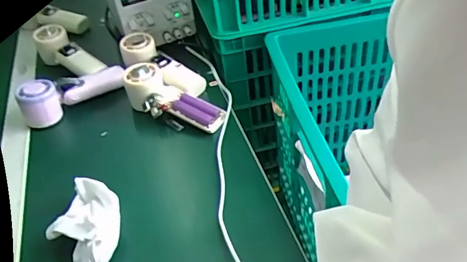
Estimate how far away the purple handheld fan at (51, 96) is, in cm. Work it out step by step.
Opposite edges: (17, 103), (123, 85)
Physical size ≈ 16.9 cm
Apparent size = √((123 - 17)² + (103 - 85)²) = 108 px
Focal length ≈ 430 px
Depth = focal length · physical size / apparent size = 430 · 16.9 / 108 = 67.3 cm
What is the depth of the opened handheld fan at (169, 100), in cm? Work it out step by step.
Opposite edges: (124, 71), (215, 132)
Physical size ≈ 16.1 cm
Apparent size = √((215 - 124)² + (132 - 71)²) = 110 px
Depth = focal length · physical size / apparent size = 430 · 16.1 / 110 = 62.9 cm
